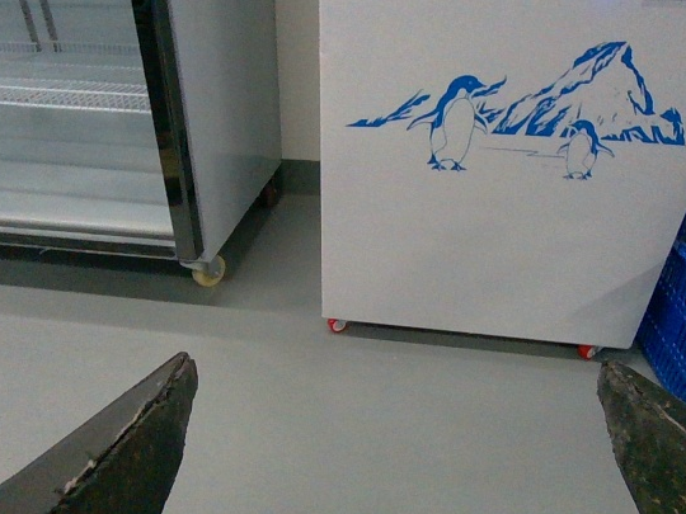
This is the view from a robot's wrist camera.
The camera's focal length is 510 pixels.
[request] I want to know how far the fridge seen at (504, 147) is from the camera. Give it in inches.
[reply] Roughly 26 in.
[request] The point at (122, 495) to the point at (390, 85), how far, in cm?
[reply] Roughly 63 cm.
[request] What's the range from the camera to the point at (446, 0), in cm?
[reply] Roughly 59 cm.
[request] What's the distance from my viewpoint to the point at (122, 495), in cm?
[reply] Roughly 7 cm.
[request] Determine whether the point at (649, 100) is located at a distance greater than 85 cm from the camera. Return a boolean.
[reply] False
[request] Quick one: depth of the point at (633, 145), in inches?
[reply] Roughly 25 in.
